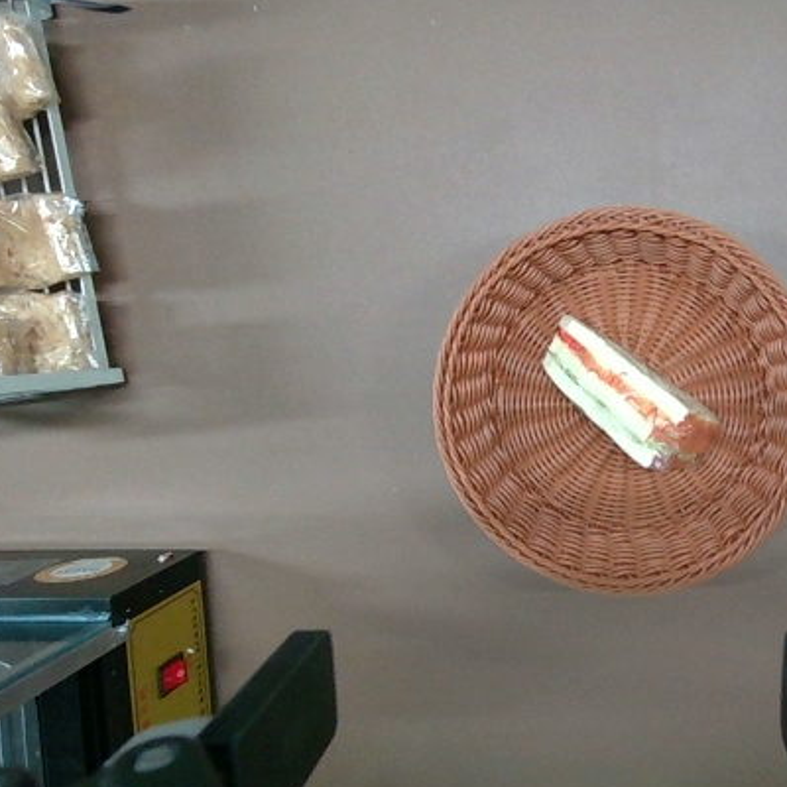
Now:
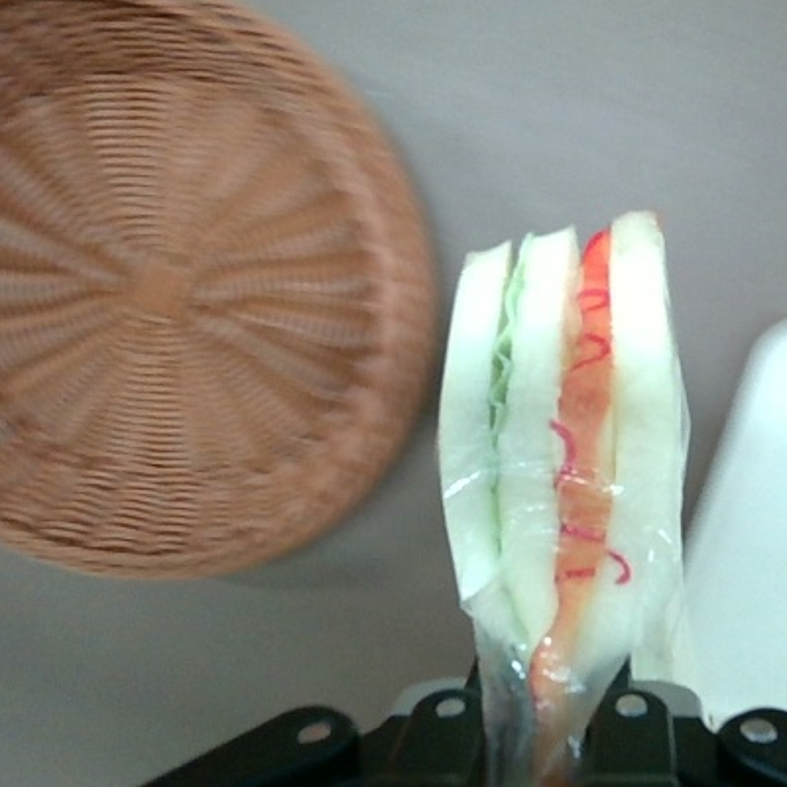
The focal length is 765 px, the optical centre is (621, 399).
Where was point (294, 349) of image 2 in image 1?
[713, 410]
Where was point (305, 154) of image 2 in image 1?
[687, 283]
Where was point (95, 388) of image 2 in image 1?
[597, 479]
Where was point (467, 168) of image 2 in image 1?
[782, 254]
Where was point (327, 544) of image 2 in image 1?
[766, 539]
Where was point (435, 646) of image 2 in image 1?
out of view
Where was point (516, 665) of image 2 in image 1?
moved
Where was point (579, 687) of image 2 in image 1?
moved
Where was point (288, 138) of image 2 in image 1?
[674, 277]
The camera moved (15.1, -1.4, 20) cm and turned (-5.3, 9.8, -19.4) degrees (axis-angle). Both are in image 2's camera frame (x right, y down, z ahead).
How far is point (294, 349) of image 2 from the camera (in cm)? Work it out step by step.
Match in image 1: (713, 410)
Lens distortion: small
Corrected for the turn = (713, 410) rotated by (5.3, -9.8, 19.4) degrees = (587, 348)
Shift in x = 587 - 294 = 293 px
Pixels from centre = 587 - 621 = -34 px
Depth = (focal length * move right - pixels from centre * move ahead) / shift = (765 * 15.1 - (-34) * 20) / 293 = (11551.5 - (-680)) / 293 = 12231.5 / 293 = 41.7 cm
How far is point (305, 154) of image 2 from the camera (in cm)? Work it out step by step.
Match in image 1: (687, 283)
Lens distortion: small
Corrected for the turn = (687, 283) rotated by (5.3, -9.8, 19.4) degrees = (606, 218)
Shift in x = 606 - 305 = 301 px
Pixels from centre = 606 - 621 = -15 px
Depth = (focal length * move right - pixels from centre * move ahead) / shift = (765 * 15.1 - (-15) * 20) / 301 = (11551.5 - (-300)) / 301 = 11851.5 / 301 = 39.4 cm
